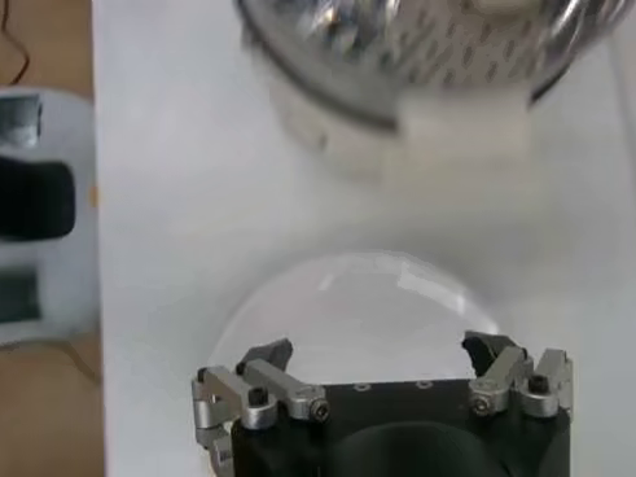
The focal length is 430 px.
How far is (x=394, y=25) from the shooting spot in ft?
1.072

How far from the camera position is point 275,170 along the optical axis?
0.464m

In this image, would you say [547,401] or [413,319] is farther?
[413,319]

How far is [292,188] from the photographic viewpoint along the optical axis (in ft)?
1.512

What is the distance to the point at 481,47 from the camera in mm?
325

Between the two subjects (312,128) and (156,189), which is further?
(156,189)

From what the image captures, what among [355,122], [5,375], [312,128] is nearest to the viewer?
[355,122]

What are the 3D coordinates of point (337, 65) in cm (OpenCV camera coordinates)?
(1.4, -12.1, 30.3)

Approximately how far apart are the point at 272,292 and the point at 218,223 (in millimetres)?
95

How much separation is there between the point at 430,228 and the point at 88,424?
108.1 centimetres

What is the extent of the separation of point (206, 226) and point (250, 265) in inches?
2.41

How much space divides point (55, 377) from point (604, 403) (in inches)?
48.13

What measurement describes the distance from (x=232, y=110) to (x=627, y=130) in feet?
1.462

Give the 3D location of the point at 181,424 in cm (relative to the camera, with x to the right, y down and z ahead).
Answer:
(-13.0, 17.9, 42.4)

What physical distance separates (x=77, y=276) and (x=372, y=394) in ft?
3.185

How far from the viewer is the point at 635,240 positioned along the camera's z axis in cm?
44.2

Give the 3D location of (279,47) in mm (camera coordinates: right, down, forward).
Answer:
(-27, -137, 313)

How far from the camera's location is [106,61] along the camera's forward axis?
1.597 ft

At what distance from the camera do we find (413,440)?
0.428ft

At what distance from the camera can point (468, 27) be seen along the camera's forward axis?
32.7 centimetres

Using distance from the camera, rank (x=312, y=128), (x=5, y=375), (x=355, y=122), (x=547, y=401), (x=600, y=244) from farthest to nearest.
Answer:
(x=5, y=375)
(x=600, y=244)
(x=312, y=128)
(x=355, y=122)
(x=547, y=401)

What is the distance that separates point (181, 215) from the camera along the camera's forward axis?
1.503ft

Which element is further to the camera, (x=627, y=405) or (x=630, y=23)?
(x=630, y=23)
